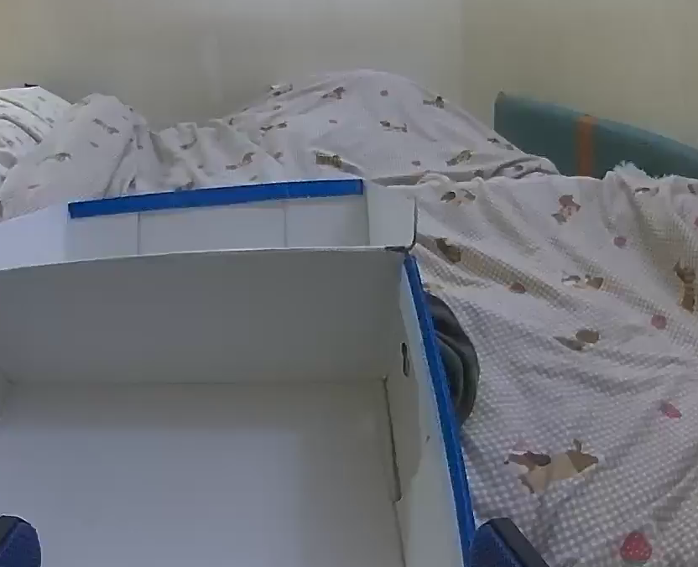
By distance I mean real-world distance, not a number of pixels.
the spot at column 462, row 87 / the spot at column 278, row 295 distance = 180 centimetres
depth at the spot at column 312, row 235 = 55 centimetres
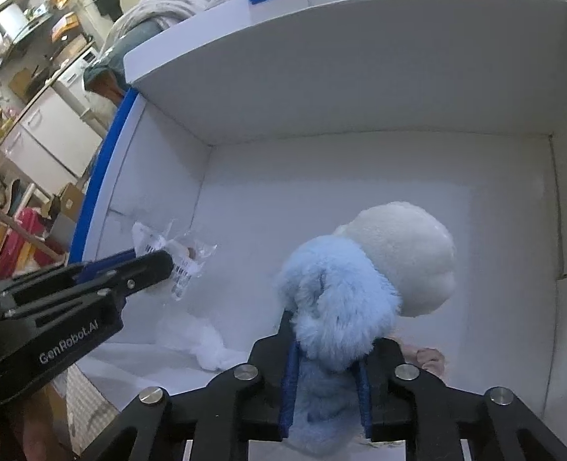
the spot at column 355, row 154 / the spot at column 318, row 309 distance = 17 centimetres
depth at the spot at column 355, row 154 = 24 centimetres
